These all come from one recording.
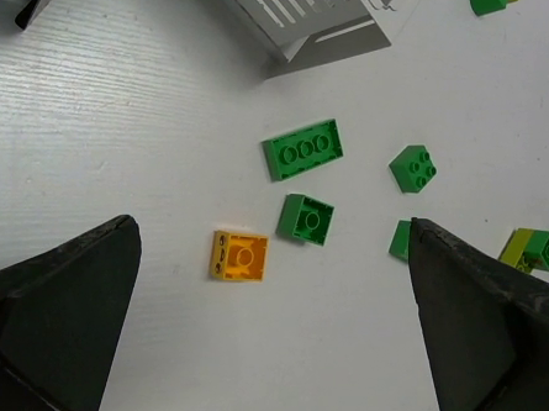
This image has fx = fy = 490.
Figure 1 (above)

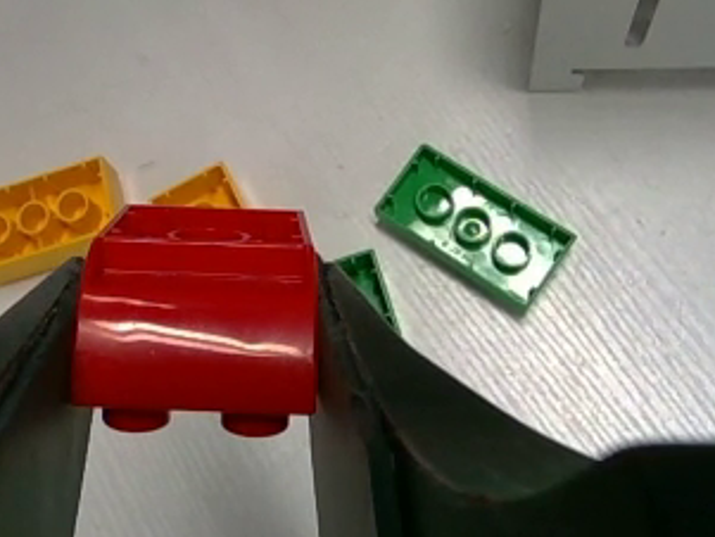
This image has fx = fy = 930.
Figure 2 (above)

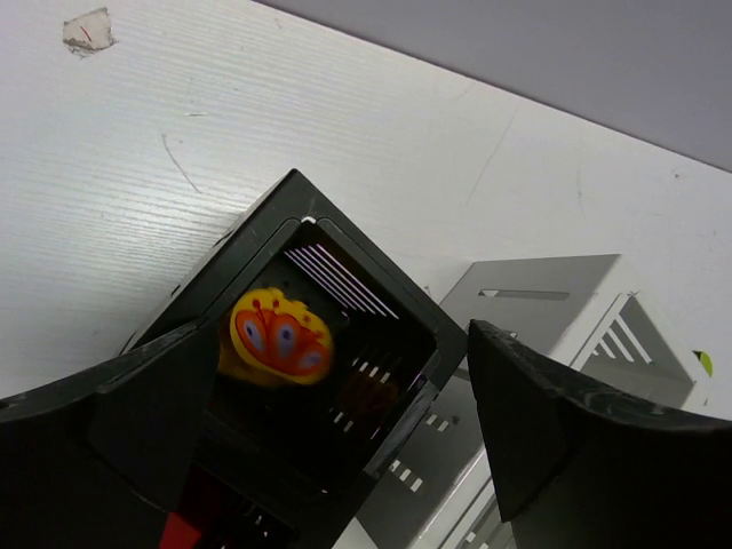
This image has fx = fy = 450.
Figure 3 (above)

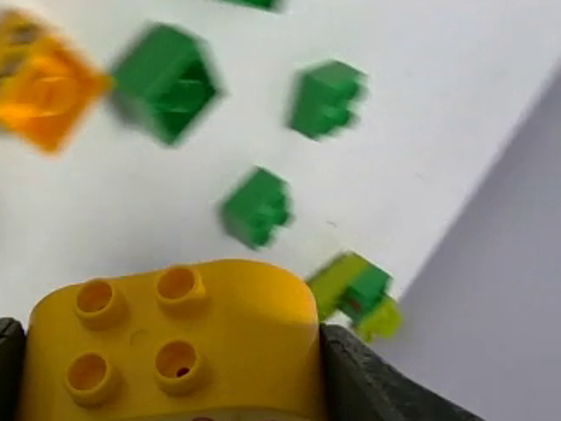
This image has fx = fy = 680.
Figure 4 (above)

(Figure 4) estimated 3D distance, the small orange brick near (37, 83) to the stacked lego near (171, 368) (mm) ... 122
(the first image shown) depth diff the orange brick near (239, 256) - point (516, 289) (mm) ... 258
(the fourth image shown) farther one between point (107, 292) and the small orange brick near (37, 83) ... small orange brick near (37, 83)
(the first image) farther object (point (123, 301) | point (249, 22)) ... point (249, 22)
